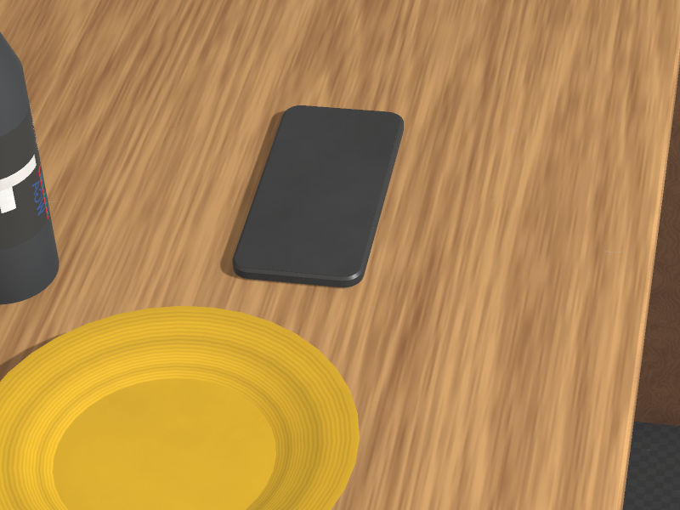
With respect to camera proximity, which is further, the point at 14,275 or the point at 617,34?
the point at 617,34

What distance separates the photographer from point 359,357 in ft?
3.692

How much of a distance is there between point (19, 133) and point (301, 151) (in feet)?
0.671

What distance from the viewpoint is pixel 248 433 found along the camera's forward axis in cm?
108.1

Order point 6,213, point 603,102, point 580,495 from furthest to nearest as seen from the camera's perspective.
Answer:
point 603,102
point 6,213
point 580,495

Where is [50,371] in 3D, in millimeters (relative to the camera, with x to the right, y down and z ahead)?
(-155, 63, 1110)

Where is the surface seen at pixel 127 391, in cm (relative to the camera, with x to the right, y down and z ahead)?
(-11.4, 7.3, 110.9)

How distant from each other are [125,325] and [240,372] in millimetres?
72

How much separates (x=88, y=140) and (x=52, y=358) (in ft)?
0.691

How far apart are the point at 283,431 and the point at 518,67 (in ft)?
1.149

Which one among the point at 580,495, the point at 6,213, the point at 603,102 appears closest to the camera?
the point at 580,495

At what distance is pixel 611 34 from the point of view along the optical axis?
1340 mm

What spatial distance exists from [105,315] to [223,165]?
0.144 m

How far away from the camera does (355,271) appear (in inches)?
45.90

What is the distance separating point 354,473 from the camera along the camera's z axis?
3.480 ft

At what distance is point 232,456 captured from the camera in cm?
106.9

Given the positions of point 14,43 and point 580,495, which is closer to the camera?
point 580,495

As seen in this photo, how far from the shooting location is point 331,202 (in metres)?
1.213

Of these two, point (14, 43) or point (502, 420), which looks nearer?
point (502, 420)

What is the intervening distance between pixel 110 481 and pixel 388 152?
29.6cm

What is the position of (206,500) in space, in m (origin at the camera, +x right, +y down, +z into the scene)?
(-0.068, 0.124, 1.047)

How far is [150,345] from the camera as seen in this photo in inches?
44.27

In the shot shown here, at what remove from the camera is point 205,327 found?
1129 millimetres
